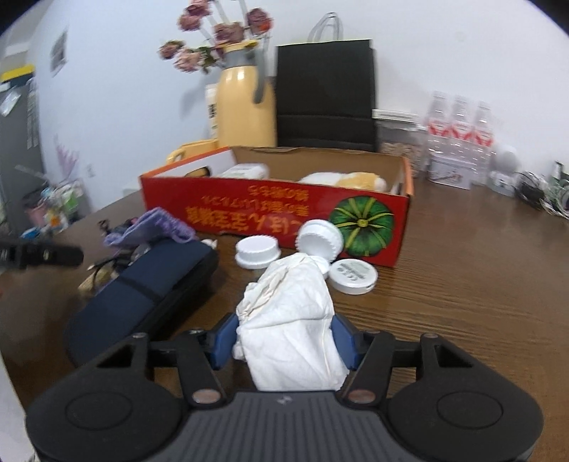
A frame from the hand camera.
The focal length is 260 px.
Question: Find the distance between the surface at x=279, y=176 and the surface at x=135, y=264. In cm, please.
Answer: 34.6 cm.

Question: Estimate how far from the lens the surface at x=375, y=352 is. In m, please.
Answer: 0.079 m.

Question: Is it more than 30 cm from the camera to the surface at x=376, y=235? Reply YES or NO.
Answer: NO.

